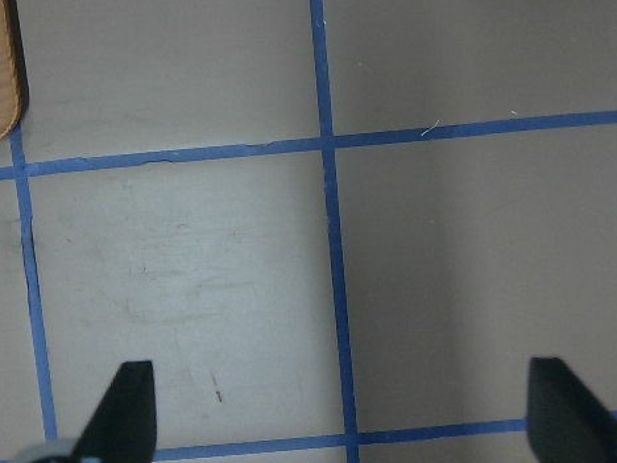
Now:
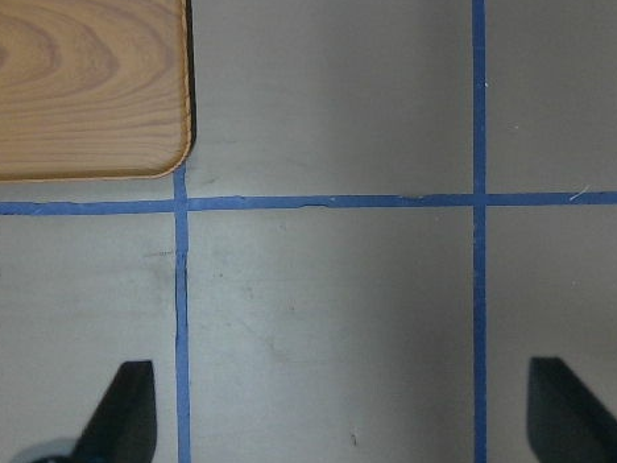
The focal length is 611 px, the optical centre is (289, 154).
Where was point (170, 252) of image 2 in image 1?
[15, 220]
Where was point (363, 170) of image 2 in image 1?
[204, 121]
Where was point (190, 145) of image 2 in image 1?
[20, 109]
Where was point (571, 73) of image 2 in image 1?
[413, 3]
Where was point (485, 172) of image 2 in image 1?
[331, 113]
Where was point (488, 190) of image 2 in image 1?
[336, 132]
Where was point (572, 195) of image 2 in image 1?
[424, 131]
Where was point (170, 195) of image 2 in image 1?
[9, 162]
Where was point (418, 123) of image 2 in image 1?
[257, 68]
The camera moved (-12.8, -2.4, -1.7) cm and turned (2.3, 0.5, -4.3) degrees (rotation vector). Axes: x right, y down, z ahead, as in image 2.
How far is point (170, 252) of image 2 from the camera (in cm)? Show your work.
In image 1: (15, 220)
Lens distortion: small
Corrected for the turn = (15, 220) rotated by (-2.3, -0.5, 4.3) degrees = (2, 224)
Parallax in x = 2 - 170 = -168 px
Pixels from centre = 2 - 289 = -287 px
Depth = (focal length · move right - pixels from centre · move ahead) / parallax = (611 · (-12.8) - (-287) · (-1.7)) / (-168) = (-7820.8 - 487.9) / (-168) = -8308.7 / (-168) = 49.5 cm
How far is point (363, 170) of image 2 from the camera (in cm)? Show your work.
In image 1: (204, 121)
Lens distortion: small
Corrected for the turn = (204, 121) rotated by (-2.3, -0.5, 4.3) degrees = (200, 139)
Parallax in x = 200 - 363 = -163 px
Pixels from centre = 200 - 289 = -89 px
Depth = (focal length · move right - pixels from centre · move ahead) / parallax = (611 · (-12.8) - (-89) · (-1.7)) / (-163) = (-7820.8 - 151.3) / (-163) = -7972.1 / (-163) = 48.9 cm
